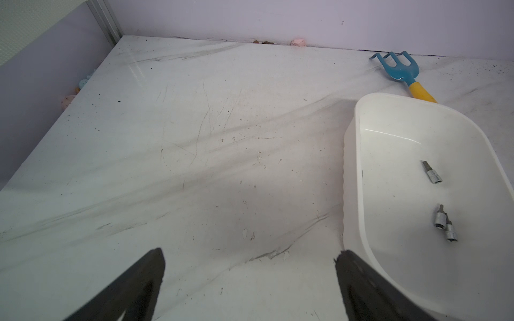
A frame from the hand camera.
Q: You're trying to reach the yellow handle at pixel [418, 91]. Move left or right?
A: It's right for the yellow handle at pixel [418, 91].
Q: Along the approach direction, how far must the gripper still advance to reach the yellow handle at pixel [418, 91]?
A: 29.5 cm ahead.
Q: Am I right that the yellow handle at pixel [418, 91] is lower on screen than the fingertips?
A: No.
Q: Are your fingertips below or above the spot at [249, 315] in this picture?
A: In the picture, the fingertips are above the spot at [249, 315].
